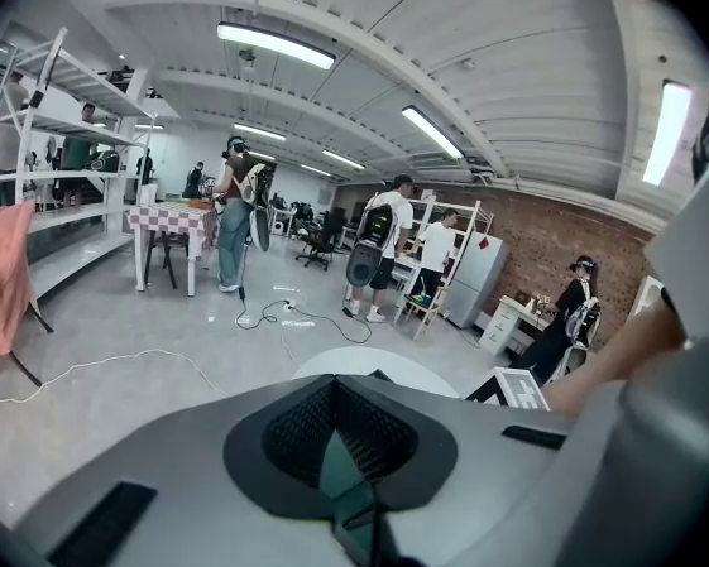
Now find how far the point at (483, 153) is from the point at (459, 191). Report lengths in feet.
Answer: 4.0
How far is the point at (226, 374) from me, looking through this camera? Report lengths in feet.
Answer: 3.0
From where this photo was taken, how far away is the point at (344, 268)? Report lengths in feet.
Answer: 12.7
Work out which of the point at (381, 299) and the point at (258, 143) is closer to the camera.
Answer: point at (381, 299)
